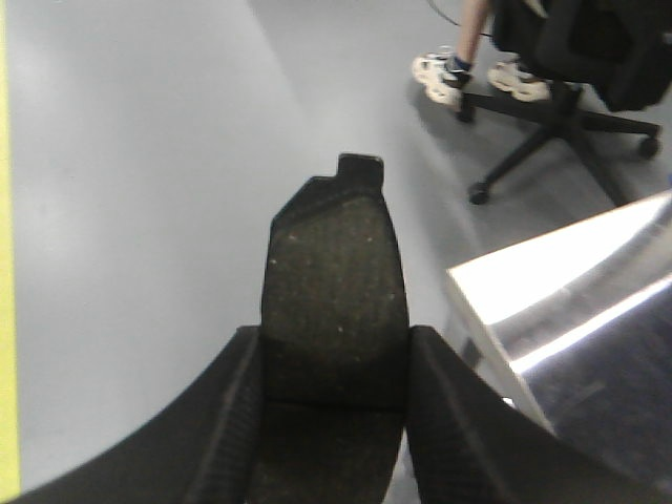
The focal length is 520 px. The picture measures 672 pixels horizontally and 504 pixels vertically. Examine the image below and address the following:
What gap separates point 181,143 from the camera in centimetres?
167.4

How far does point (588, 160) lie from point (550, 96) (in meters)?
0.291

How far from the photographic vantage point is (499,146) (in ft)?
5.423

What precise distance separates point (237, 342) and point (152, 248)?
1.407m

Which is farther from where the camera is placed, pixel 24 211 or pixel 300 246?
pixel 24 211

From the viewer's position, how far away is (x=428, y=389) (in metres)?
0.097

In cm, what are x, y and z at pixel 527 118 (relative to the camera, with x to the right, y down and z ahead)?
(57.9, -34.8, 156.5)

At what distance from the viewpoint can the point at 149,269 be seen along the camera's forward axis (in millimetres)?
1393

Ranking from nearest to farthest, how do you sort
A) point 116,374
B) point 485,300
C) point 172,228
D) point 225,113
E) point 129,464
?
point 129,464
point 485,300
point 116,374
point 172,228
point 225,113

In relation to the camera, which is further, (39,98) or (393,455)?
(39,98)

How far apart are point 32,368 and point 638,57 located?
1523 mm

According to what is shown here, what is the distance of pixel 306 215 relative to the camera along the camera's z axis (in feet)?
0.420

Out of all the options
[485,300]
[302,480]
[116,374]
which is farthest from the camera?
[116,374]

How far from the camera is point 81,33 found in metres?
2.032

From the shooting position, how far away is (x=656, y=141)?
1591 mm

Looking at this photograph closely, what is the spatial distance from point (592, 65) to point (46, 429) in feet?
4.723

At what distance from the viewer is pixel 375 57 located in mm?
1931

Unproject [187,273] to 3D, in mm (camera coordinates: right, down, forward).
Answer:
(-396, 107, 1386)

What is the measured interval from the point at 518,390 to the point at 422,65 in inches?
57.67

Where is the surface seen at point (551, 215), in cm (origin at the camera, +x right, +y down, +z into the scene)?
(62.0, -5.1, 148.7)

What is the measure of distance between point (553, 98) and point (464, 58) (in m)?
0.305

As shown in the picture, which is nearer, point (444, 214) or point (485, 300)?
point (485, 300)

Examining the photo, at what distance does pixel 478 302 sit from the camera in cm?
47.2
